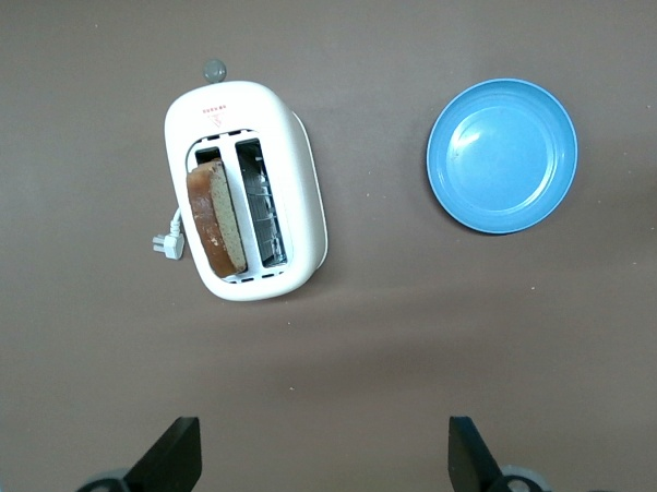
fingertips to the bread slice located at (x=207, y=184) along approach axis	21.2 centimeters
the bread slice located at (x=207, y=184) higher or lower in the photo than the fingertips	higher
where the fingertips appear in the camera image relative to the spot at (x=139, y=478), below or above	above
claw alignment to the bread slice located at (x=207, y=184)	left: 11.5 centimeters / up: 11.5 centimeters
